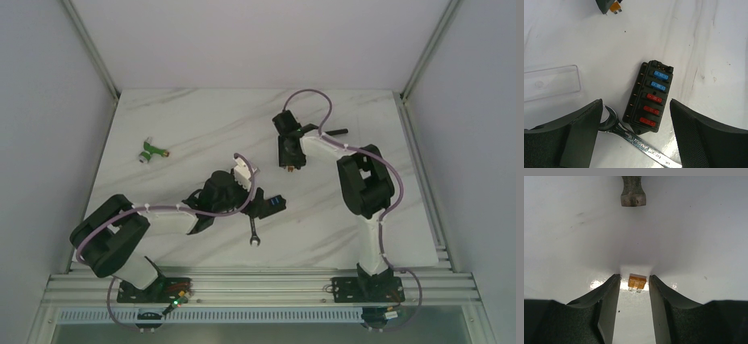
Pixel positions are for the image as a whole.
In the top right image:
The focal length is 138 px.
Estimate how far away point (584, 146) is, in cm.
9.4
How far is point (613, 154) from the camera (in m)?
0.18
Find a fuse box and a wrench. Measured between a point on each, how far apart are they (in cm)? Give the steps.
Fuse box: pixel (649, 97), depth: about 17.1 cm
Wrench: pixel (636, 140), depth: about 18.6 cm
Gap across the image: about 6.2 cm
Depth gap = 18.6 - 17.1 = 1.5 cm
Total distance = sqrt(gap across the image^2 + depth gap^2) = sqrt(6.2^2 + 1.5^2) = 6.4 cm
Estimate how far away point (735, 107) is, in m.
0.23
